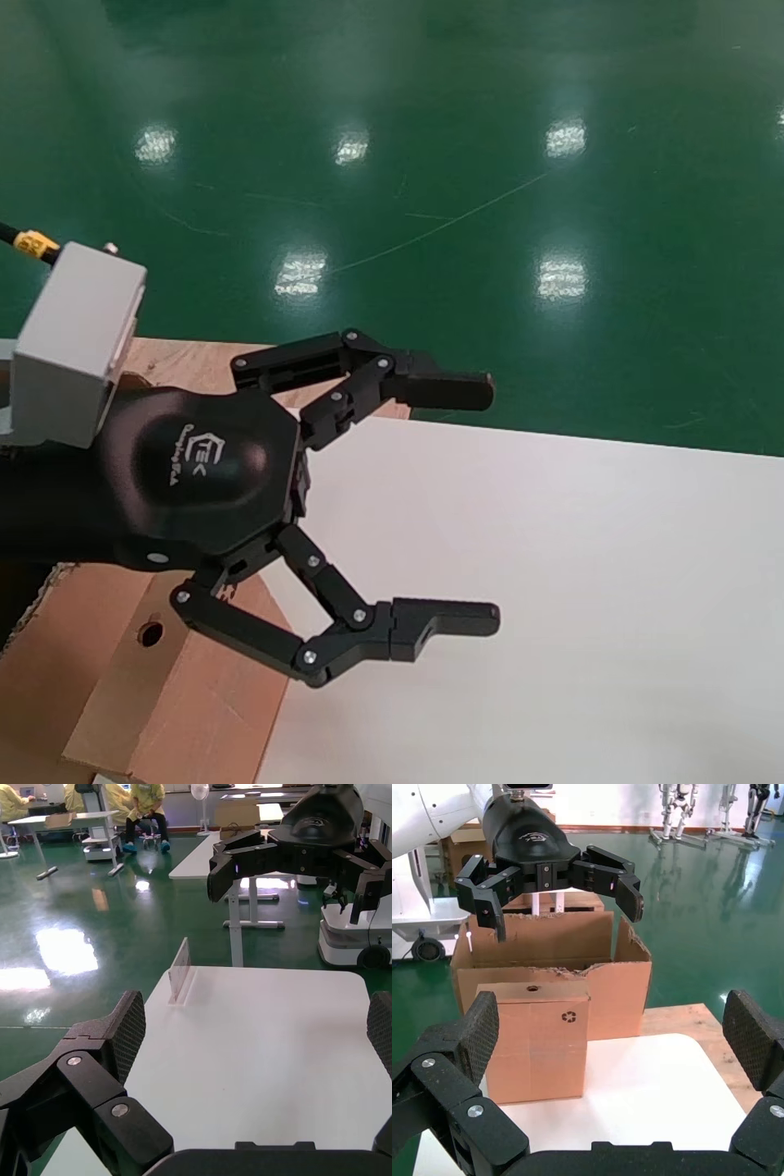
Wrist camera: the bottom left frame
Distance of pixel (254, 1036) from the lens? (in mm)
Around 791 mm
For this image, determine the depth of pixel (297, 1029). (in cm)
Around 80.5 cm
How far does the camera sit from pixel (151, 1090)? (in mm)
Around 680 mm
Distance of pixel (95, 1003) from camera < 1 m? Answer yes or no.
No
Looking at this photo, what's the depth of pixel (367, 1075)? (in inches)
Around 26.7 in
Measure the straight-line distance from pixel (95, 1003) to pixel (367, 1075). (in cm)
Around 173.0 cm
